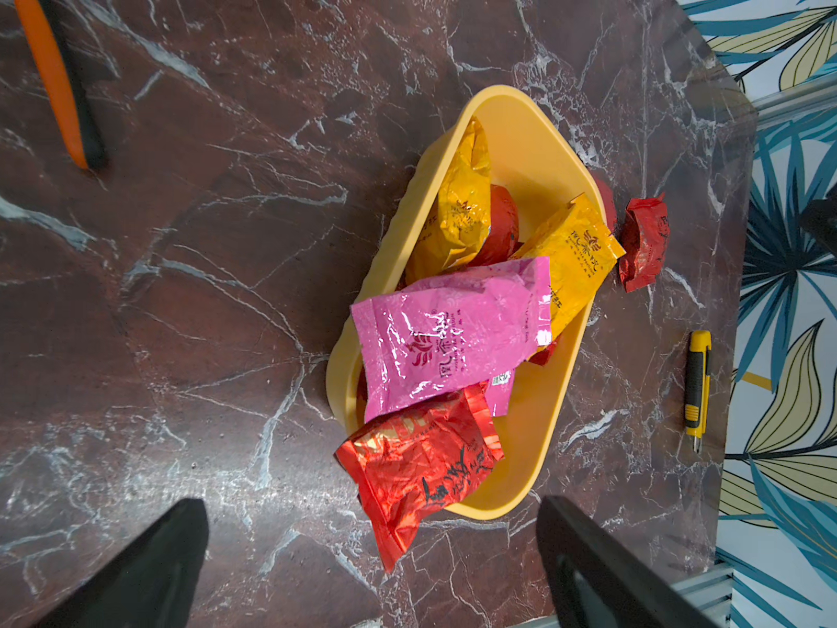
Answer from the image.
Query: If a level laser beam moves downward across the image from its top, which of the pink sachet at (450, 332) or the red sachet at (419, 459) does it cross first?
Result: The pink sachet.
Query: To crop the pink sachet at (450, 332) out of the photo while keeping the red sachet at (419, 459), which edge should you trim from: top or bottom?
Result: Top.
